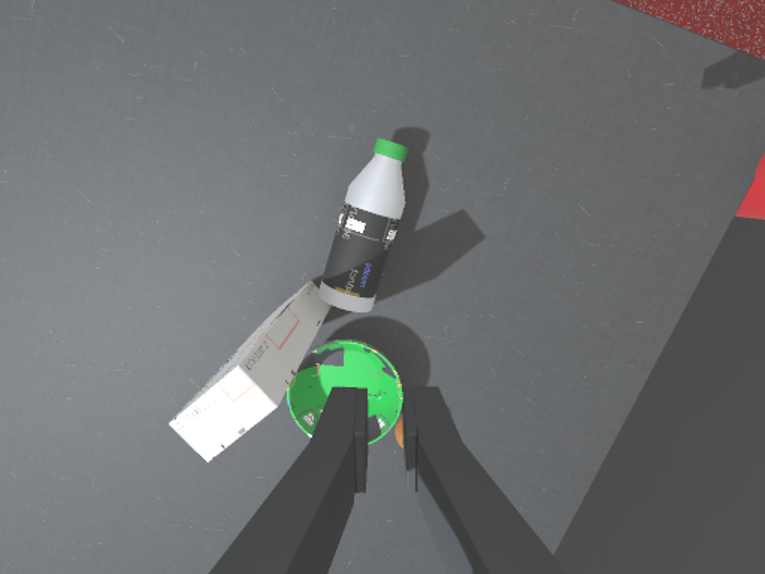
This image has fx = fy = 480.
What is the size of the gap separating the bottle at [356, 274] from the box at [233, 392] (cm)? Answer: 0.5 centimetres
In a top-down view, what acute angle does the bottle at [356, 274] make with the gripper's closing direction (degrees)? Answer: 72°
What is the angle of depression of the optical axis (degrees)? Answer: 77°
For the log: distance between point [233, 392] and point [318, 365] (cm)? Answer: 23.5 centimetres
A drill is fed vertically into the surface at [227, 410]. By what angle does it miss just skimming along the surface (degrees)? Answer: 90°
